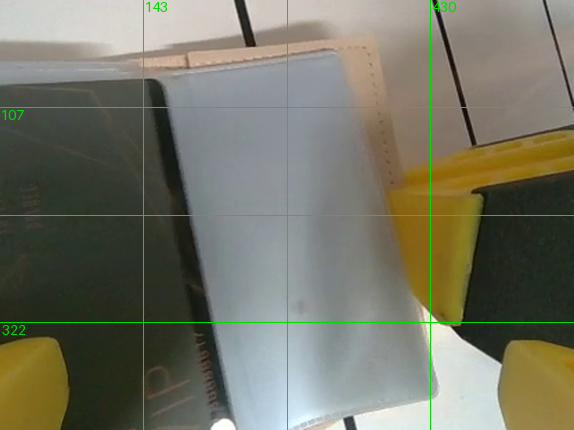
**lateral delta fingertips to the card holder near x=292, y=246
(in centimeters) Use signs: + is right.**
+0.3

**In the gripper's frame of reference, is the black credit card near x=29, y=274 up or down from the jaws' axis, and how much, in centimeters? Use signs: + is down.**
-1.0

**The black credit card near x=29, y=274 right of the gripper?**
no

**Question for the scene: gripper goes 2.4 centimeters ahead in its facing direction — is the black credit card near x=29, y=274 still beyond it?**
no

